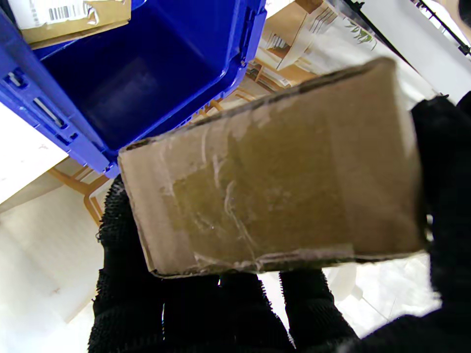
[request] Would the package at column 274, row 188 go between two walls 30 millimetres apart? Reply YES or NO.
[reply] NO.
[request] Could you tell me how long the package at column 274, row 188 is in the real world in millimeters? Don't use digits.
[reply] Eighty-eight millimetres.
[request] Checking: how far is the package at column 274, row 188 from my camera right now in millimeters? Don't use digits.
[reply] Seventy-three millimetres.
